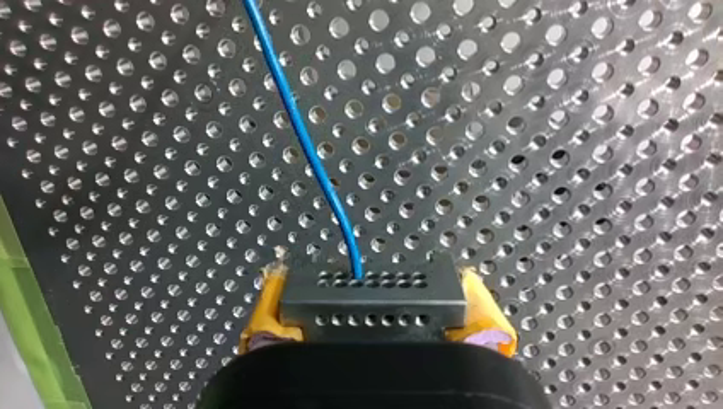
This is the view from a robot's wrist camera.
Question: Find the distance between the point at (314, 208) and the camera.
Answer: Estimated at 29.5 cm.

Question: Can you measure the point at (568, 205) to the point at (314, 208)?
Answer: I'd say 13.8 cm.

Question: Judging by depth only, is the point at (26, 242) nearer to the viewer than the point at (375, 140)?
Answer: nope

